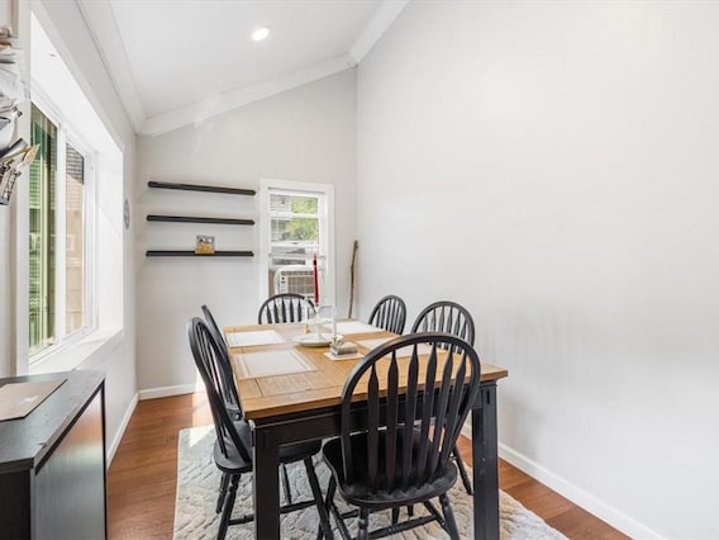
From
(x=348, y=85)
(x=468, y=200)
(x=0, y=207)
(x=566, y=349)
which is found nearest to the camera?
(x=0, y=207)

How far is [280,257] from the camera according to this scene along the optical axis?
405 centimetres

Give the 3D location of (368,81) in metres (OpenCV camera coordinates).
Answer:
(0.10, -1.99, 4.12)

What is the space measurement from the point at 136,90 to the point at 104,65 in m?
0.59

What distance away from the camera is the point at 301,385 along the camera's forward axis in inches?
56.2

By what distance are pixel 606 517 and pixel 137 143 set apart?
4.20 m

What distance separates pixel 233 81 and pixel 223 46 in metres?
0.74

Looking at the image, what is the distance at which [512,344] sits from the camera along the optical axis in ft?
7.68

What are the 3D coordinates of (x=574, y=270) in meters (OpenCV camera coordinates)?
(1.08, 0.00, 1.95)

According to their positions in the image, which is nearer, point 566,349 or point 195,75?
point 566,349

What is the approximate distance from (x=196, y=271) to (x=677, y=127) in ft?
11.7

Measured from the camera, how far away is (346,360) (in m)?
1.79

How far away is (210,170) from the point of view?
374 cm

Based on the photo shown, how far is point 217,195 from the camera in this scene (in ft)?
12.3

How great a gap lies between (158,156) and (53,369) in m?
2.33

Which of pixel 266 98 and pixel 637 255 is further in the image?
pixel 266 98

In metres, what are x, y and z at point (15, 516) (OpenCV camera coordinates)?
(-0.52, 0.37, 0.60)

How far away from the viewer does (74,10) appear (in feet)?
5.97

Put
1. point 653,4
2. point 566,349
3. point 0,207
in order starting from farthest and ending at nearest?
point 566,349, point 653,4, point 0,207

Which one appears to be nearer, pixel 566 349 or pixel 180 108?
pixel 566 349

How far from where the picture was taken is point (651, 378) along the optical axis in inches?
64.3

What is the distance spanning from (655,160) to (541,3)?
3.75ft

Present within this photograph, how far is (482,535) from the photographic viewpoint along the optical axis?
1.57 m
